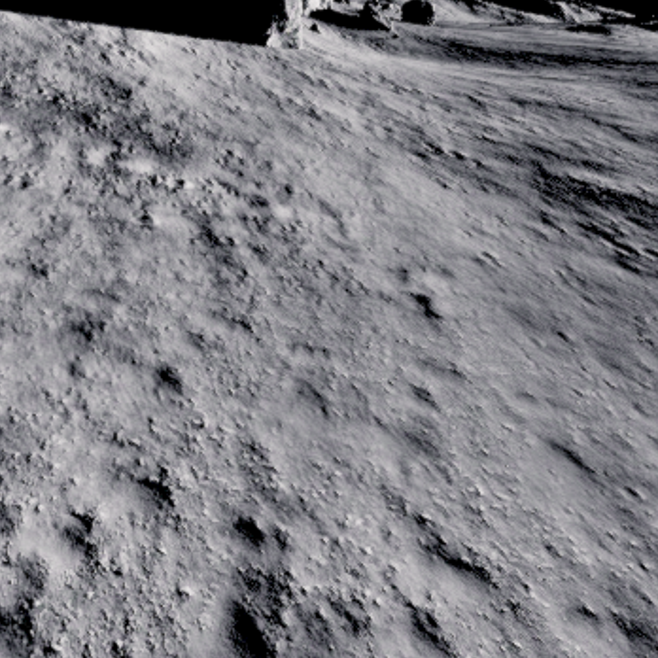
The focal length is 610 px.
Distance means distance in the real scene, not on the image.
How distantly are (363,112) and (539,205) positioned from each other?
10.5 m

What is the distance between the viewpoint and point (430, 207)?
18.7 meters

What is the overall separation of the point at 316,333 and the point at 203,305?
2.30 metres

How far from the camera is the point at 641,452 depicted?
10583 millimetres

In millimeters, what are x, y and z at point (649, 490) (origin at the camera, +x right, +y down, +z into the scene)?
(4873, 2356, 9872)

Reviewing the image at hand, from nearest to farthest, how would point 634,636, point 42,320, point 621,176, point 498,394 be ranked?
1. point 634,636
2. point 42,320
3. point 498,394
4. point 621,176

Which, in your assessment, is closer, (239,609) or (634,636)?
(239,609)

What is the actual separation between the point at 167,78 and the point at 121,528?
2194cm

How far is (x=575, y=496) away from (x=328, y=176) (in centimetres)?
1288

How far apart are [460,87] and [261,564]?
35292mm

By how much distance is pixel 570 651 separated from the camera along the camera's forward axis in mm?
7527

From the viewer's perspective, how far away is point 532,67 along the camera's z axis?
63911 millimetres

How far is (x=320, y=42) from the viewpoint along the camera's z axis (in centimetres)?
4595

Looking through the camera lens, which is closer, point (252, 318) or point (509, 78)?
point (252, 318)

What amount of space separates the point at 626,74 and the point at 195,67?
48826mm

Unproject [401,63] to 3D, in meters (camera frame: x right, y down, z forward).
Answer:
(5.75, -20.94, 44.86)

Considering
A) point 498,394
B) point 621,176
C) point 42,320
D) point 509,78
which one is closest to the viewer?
point 42,320

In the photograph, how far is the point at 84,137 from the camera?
1783 centimetres

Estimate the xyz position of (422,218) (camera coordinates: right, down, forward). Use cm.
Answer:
(280, -339, 1784)

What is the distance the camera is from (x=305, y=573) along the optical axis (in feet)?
25.2

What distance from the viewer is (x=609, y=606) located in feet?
26.6

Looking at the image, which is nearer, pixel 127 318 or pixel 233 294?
pixel 127 318

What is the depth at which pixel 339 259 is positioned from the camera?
14.7m
